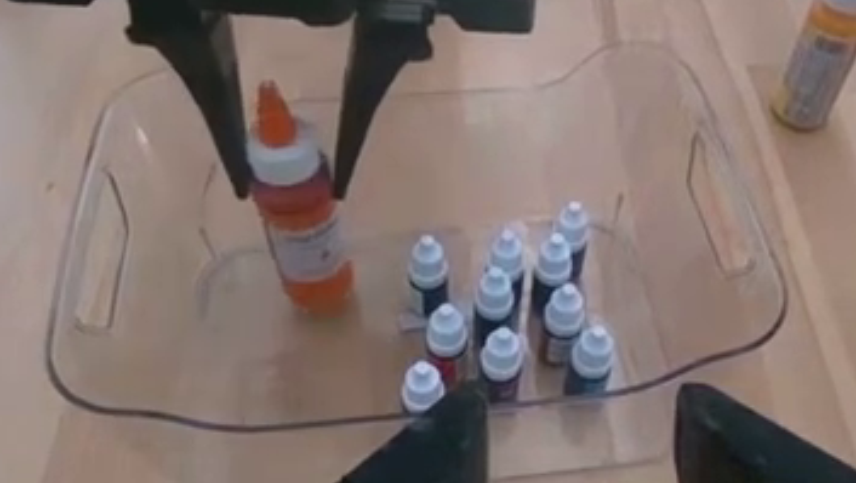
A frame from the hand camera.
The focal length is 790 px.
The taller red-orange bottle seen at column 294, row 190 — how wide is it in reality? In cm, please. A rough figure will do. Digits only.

3

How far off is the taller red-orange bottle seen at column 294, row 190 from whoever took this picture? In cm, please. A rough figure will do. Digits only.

32

